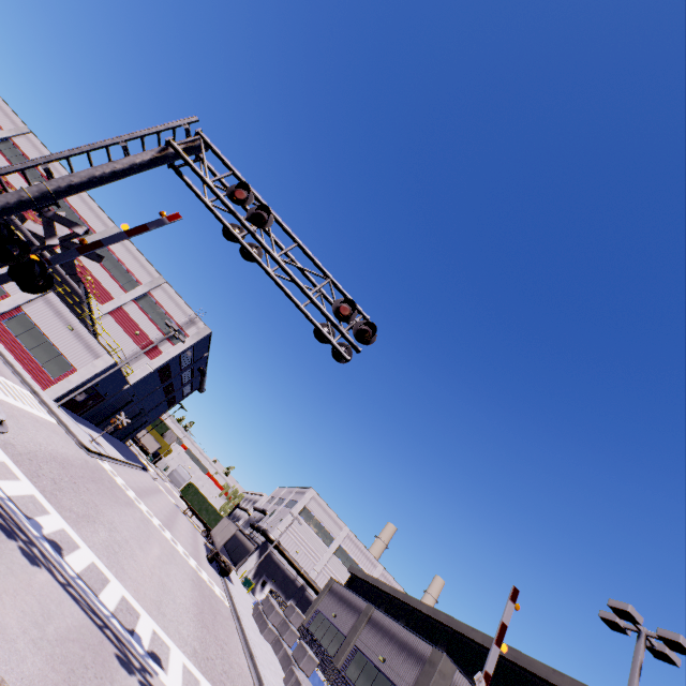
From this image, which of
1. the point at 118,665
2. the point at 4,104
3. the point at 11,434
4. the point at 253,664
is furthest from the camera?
the point at 4,104

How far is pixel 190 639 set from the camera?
42.1 ft

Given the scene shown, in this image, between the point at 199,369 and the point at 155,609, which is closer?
the point at 155,609

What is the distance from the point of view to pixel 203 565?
29516 millimetres

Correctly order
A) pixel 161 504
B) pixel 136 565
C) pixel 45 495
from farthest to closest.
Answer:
pixel 161 504 → pixel 136 565 → pixel 45 495

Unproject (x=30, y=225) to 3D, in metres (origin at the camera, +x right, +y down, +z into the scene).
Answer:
(-8.17, -3.07, 8.97)

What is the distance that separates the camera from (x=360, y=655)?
22.3m

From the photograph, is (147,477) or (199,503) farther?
(199,503)

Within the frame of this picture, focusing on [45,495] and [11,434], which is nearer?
[45,495]

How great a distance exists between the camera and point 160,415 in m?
56.6

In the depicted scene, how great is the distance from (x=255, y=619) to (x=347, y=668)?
981cm

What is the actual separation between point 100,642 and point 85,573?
2632 mm

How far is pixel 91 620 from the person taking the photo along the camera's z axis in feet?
26.6

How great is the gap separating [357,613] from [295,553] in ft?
91.7

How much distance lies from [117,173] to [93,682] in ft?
36.3

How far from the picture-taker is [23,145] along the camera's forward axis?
3997cm

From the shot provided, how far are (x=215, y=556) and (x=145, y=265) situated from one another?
1290 inches

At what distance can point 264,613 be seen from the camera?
28.0 m

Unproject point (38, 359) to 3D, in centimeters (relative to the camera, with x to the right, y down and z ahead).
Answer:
(-2381, 130, 2678)

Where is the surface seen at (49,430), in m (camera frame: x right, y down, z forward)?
(-16.47, 4.91, 19.27)

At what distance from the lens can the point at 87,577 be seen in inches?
378

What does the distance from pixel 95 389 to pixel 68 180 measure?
93.2ft

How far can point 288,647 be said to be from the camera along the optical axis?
80.6 feet
